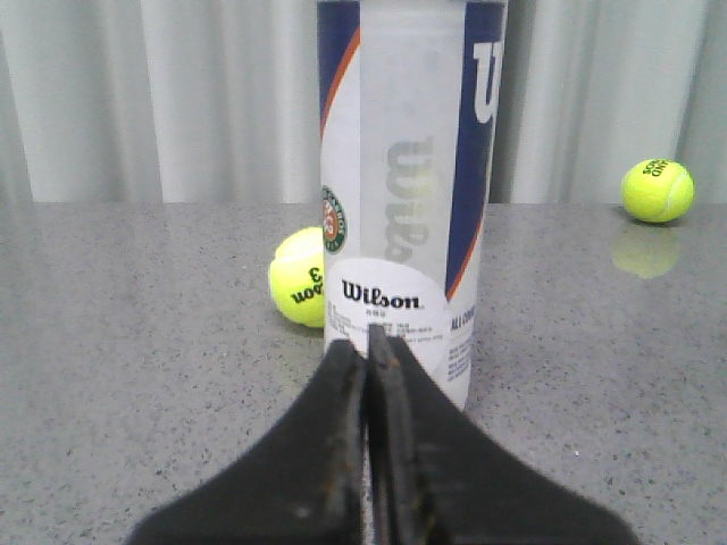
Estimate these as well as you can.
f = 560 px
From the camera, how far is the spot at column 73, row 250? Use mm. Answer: 506 mm.
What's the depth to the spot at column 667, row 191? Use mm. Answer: 553 mm.
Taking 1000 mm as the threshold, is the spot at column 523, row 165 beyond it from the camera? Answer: No.
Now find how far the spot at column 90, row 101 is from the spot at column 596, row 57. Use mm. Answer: 561 mm.
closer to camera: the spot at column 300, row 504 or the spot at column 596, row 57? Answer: The spot at column 300, row 504.
